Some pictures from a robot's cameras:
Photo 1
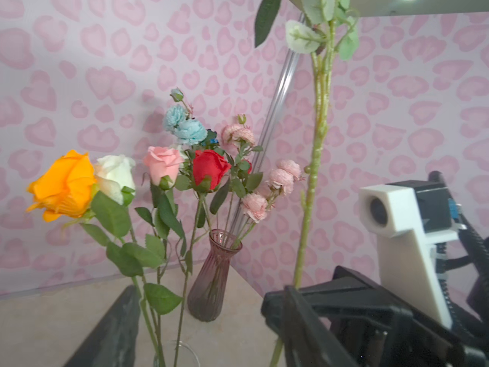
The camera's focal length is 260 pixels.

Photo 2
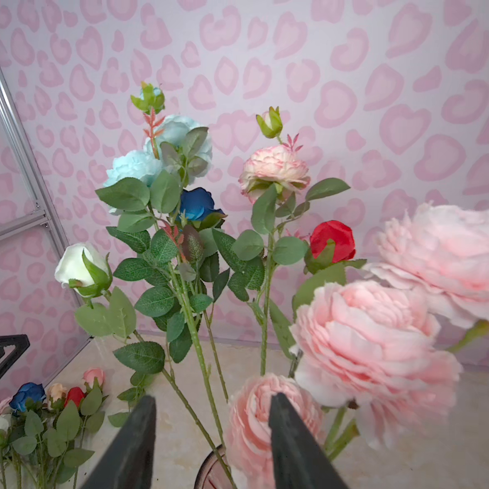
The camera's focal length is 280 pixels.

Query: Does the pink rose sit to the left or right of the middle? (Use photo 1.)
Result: left
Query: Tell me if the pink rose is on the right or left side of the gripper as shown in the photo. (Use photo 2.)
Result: right
